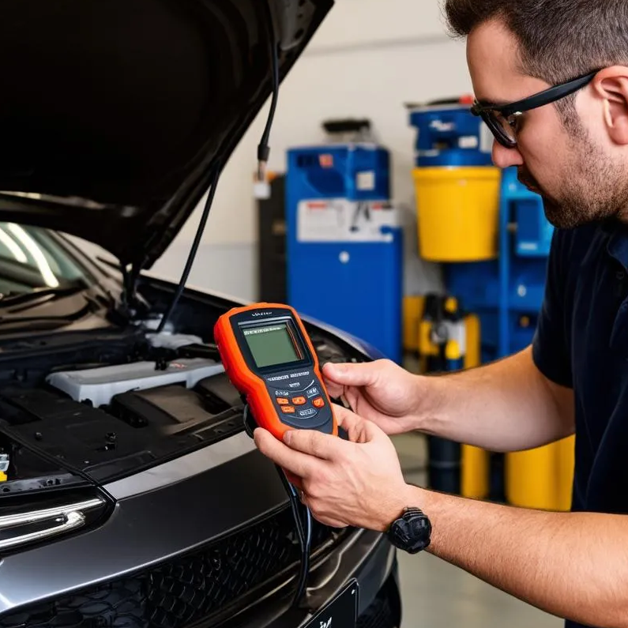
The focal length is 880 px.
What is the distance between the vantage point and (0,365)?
1817 mm

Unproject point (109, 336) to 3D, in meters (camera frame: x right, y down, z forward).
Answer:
(-0.48, 0.05, 2.05)

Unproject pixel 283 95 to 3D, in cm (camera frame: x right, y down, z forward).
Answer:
(-21, -149, 605)

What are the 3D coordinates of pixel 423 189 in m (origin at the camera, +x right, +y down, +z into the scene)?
(0.51, -0.57, 4.08)

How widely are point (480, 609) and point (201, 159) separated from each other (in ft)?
5.66

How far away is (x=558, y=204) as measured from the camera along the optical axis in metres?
1.26

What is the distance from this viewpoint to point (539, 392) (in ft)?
5.44

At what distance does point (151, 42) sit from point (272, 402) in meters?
0.88

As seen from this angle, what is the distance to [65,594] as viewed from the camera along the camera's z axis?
3.81 ft

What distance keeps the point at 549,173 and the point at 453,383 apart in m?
0.53

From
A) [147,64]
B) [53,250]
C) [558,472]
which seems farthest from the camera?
[558,472]

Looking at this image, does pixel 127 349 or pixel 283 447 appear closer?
pixel 283 447

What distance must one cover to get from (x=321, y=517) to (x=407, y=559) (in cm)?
210

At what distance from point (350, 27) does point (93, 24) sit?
14.1 feet

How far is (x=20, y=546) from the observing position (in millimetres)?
1174

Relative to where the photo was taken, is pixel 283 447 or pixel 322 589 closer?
pixel 283 447

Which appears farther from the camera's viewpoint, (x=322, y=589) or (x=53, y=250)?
(x=53, y=250)

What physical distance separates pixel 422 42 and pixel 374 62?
351 mm

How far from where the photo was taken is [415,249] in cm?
560

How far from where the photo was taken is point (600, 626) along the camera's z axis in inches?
43.4

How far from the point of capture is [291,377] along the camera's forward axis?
134 centimetres

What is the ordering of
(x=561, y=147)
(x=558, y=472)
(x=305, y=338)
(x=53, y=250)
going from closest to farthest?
1. (x=561, y=147)
2. (x=305, y=338)
3. (x=53, y=250)
4. (x=558, y=472)

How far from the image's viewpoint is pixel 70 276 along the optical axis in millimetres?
2414
